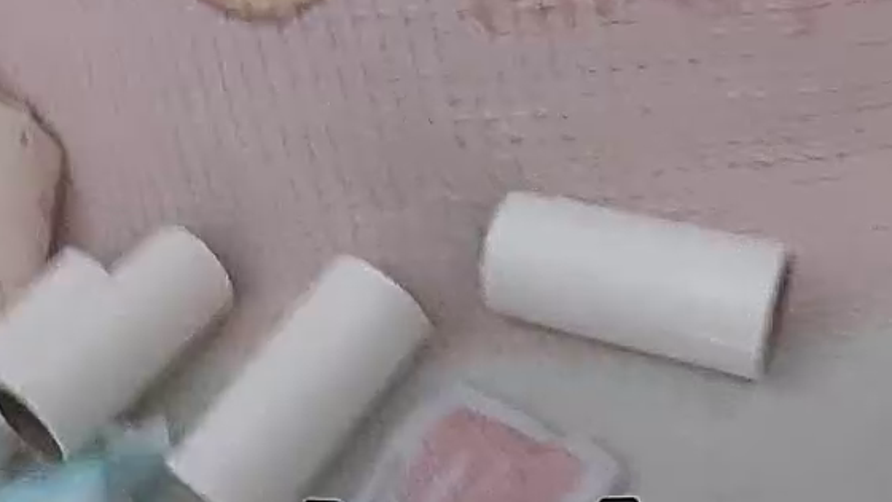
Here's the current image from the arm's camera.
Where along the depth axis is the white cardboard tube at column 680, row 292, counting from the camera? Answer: About 11.2 inches.
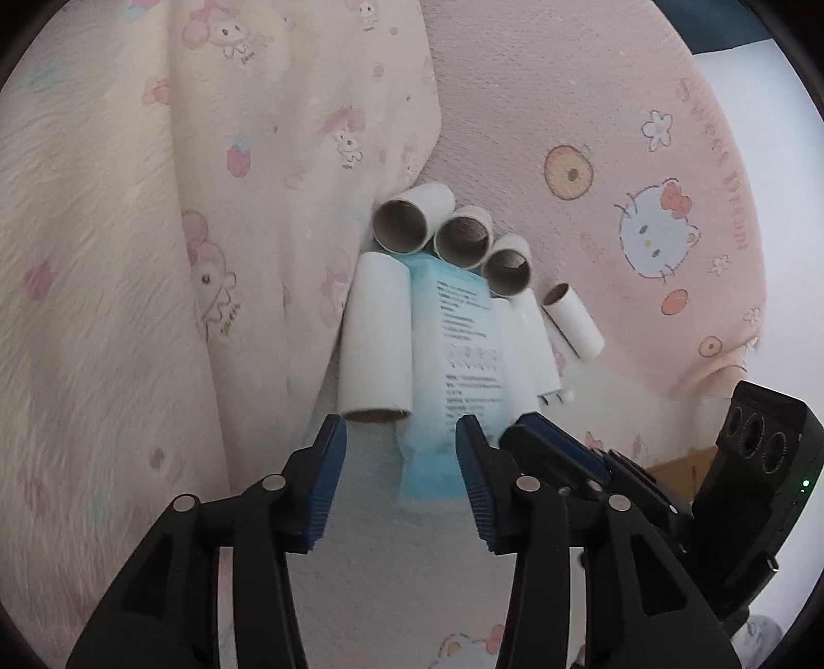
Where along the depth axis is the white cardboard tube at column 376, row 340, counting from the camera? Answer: About 6.6 inches.
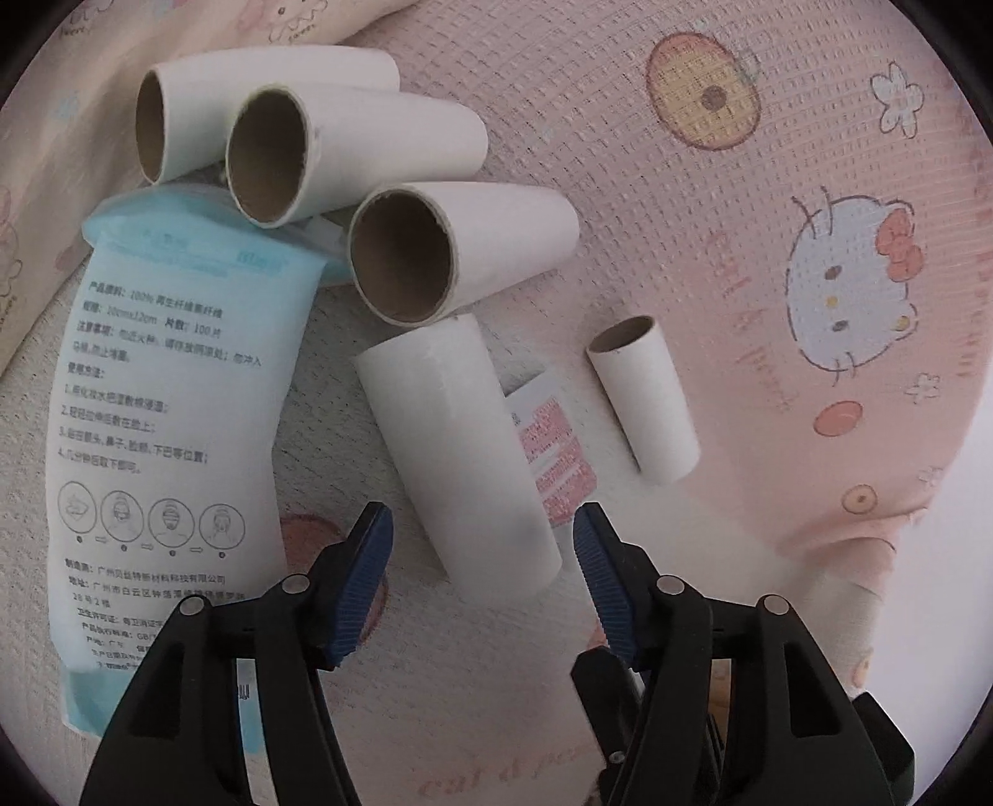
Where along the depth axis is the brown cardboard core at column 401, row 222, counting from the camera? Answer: About 4.0 inches.
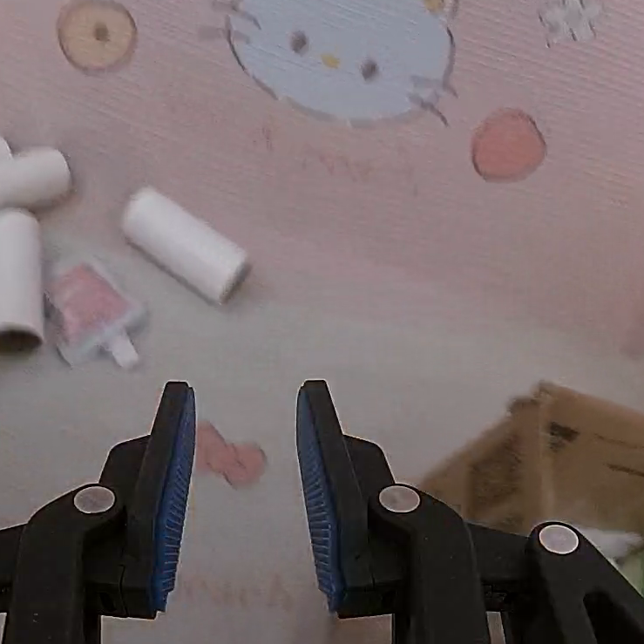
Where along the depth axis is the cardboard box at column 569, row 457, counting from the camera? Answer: About 8.1 inches.
